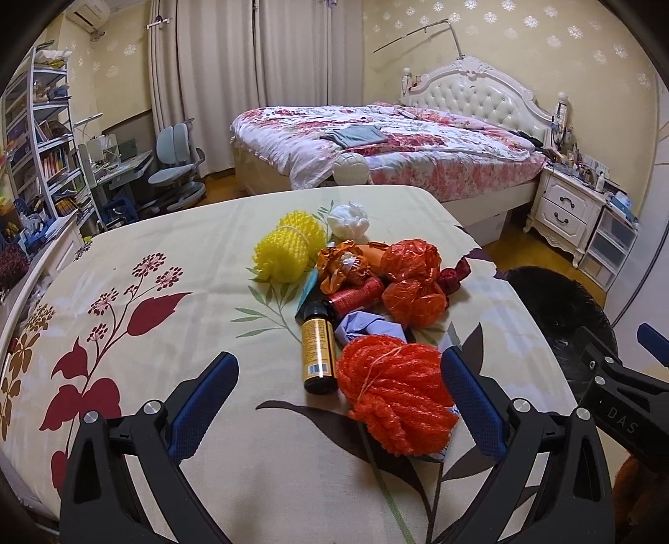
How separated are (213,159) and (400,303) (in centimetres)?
292.7

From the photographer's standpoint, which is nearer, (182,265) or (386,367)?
(386,367)

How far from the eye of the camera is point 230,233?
329mm

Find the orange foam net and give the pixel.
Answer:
(395, 393)

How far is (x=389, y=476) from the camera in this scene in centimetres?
11.9

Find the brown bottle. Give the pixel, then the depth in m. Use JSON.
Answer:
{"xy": [319, 354], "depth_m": 0.166}

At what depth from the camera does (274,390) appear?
0.165 metres

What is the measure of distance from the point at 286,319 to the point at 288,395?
0.070 m

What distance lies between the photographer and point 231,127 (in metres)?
1.635

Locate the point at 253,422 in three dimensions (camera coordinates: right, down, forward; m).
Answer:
(-0.055, 0.094, 0.146)

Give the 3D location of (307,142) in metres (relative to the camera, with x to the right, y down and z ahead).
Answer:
(-0.089, -0.431, 0.717)

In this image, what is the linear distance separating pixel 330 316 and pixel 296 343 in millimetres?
35

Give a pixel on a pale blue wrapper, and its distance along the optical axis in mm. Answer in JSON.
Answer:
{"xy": [368, 327], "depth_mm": 186}

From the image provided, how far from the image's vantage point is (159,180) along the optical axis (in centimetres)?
169.7

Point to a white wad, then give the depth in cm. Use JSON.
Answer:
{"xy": [348, 220], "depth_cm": 27.6}

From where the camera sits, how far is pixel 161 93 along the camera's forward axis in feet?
5.159

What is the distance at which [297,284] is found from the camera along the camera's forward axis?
0.808 feet

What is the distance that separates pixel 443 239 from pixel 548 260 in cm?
164.1

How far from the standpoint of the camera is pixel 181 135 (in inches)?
68.80

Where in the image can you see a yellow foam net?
(291, 249)

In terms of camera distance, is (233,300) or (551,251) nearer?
(233,300)

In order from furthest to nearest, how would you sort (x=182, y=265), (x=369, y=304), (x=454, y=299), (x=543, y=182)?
1. (x=543, y=182)
2. (x=182, y=265)
3. (x=454, y=299)
4. (x=369, y=304)
